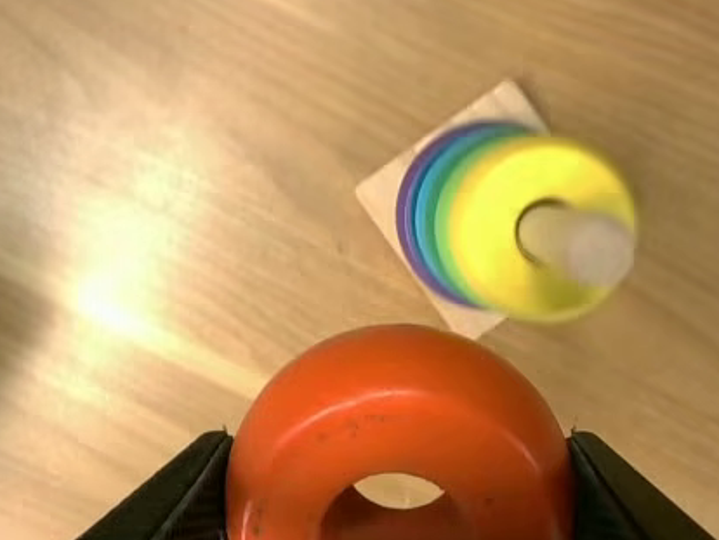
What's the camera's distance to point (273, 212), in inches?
approx. 12.2 in
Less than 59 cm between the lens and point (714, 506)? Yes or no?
yes
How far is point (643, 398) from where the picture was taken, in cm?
approx. 31.5 cm
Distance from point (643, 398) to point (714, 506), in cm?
approx. 6.5 cm
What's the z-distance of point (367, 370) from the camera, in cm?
approx. 8.6 cm
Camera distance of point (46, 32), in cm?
approx. 30.5 cm
